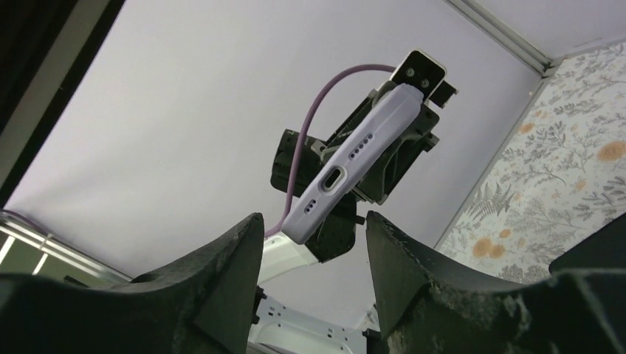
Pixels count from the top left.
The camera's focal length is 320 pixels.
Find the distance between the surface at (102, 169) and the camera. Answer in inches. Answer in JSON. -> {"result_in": 29.8}
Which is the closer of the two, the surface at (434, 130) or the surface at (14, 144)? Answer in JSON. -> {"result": "surface at (434, 130)"}
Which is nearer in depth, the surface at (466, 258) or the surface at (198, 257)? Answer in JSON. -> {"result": "surface at (198, 257)"}
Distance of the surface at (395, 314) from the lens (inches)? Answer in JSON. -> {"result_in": 3.8}
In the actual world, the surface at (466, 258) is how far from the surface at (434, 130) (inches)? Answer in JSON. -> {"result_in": 13.3}
